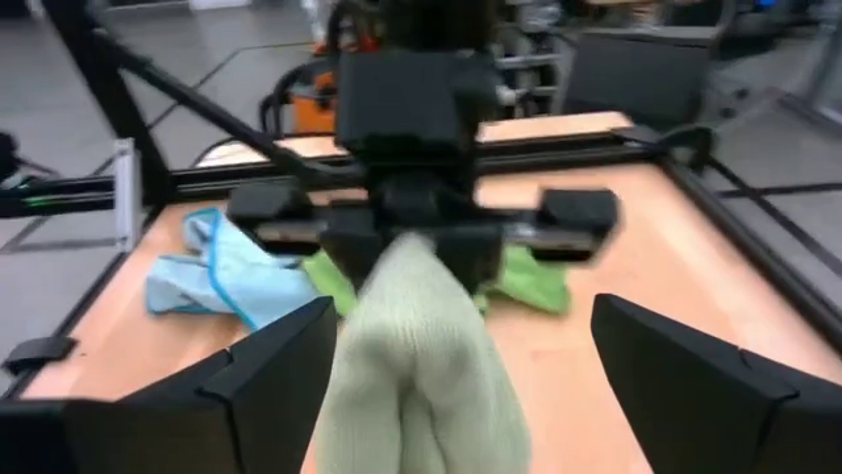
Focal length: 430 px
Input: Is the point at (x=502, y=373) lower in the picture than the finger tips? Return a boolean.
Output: True.
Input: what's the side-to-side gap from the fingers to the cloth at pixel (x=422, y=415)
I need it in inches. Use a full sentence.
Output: To be in line with the cloth at pixel (x=422, y=415), the fingertips should slide 0.4 in left.
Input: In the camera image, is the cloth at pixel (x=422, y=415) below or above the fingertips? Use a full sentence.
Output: In the camera image, the cloth at pixel (x=422, y=415) is below the fingertips.
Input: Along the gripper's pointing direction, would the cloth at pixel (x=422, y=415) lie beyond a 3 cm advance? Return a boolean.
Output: False
